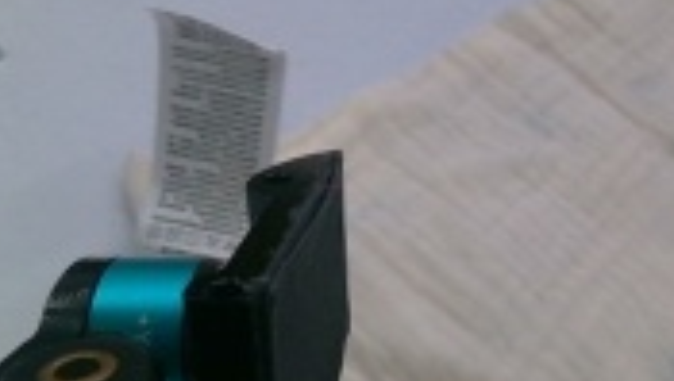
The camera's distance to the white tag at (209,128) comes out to 20.7 cm.
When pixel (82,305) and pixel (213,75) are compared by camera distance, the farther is pixel (213,75).
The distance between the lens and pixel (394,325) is 21.4 cm.
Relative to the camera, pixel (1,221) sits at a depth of 22.8 cm.
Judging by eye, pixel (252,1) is 28.3 cm from the camera.
